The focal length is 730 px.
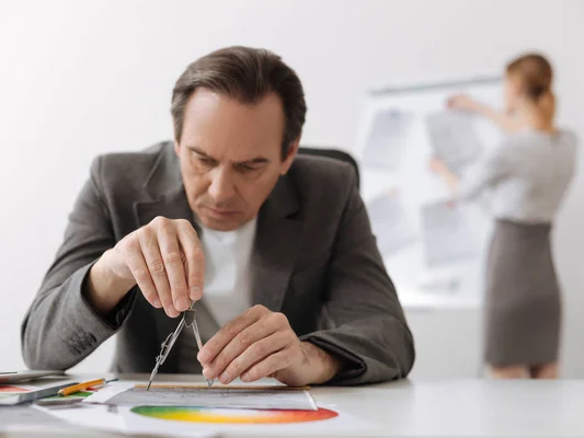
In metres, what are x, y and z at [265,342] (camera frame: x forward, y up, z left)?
(0.90, -0.15, 0.03)

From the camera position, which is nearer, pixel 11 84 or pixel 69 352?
pixel 69 352

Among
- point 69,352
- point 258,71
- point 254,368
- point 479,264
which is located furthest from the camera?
point 479,264

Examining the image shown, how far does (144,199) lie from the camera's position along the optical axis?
4.25 feet

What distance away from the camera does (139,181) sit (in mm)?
1324

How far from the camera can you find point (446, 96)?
3.34m

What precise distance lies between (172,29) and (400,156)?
123 cm

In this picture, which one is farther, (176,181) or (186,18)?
(186,18)

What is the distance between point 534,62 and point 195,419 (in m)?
2.25

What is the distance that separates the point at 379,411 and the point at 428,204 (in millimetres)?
2680

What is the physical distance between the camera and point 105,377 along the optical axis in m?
1.05

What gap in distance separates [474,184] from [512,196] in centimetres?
16

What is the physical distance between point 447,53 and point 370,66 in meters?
0.36

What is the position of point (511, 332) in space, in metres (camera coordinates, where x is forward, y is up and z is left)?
(2.60, -0.40, -0.78)

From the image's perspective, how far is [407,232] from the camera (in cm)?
336

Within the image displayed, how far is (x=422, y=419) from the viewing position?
2.19 ft

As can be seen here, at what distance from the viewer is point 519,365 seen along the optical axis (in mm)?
2638

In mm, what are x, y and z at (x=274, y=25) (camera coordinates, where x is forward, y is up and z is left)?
(3450, 910, 82)

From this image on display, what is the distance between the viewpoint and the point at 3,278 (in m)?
3.45

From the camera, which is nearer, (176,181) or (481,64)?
(176,181)

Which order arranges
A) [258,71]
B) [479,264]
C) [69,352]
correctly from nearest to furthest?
[69,352] < [258,71] < [479,264]

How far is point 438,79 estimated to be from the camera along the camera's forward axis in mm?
3365

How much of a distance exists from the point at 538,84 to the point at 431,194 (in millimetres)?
899
